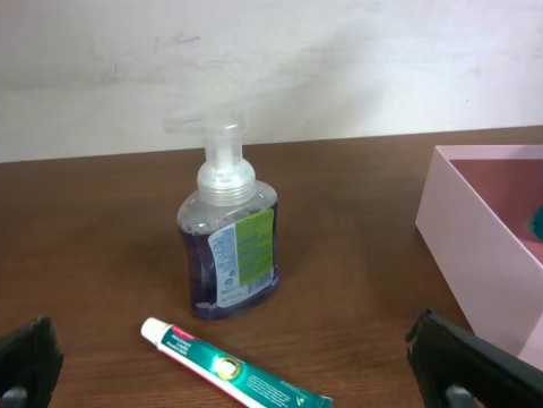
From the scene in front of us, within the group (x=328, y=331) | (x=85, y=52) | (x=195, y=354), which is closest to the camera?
(x=195, y=354)

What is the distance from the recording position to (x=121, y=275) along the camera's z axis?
0.35 metres

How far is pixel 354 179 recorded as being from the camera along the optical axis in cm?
50.9

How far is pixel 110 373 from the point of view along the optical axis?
10.23 inches

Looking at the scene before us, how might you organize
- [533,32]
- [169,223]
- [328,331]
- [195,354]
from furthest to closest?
[533,32], [169,223], [328,331], [195,354]

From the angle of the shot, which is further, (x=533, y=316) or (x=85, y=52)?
(x=85, y=52)

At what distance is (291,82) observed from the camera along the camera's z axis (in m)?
0.57

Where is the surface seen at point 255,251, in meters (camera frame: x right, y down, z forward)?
(-0.013, 0.036, 0.282)

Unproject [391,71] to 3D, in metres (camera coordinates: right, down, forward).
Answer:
(0.186, -0.205, 0.588)

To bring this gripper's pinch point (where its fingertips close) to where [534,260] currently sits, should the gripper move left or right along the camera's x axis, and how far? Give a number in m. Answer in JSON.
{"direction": "right", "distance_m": 0.160}

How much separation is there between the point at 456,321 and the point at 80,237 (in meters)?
0.38

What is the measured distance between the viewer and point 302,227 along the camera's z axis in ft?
1.37

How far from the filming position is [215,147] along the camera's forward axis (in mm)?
241

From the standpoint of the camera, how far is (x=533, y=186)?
36.5 cm

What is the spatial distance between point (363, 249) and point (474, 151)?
136 millimetres

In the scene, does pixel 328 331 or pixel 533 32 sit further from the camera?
pixel 533 32

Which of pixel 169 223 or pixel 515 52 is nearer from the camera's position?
pixel 169 223

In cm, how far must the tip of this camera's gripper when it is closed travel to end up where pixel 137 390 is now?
20.2

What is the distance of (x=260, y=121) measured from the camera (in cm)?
60.1

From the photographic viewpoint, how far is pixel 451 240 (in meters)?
0.33

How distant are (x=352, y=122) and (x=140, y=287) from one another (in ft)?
1.45

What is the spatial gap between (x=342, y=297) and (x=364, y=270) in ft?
0.14

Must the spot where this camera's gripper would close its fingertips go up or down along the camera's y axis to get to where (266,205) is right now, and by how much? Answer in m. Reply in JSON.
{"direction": "up", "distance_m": 0.033}

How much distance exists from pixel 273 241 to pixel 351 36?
394mm

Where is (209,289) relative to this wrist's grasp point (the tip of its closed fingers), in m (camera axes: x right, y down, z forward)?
(-0.038, 0.032, 0.185)

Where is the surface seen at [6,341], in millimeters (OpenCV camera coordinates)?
(-56, 29, 73)

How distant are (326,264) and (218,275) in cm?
13.0
